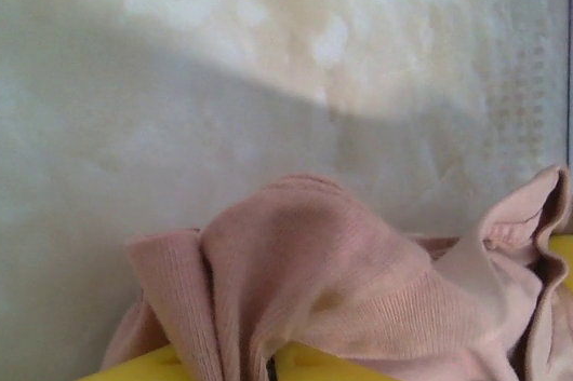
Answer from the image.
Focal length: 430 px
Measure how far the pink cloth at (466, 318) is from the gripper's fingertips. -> 2.4 inches
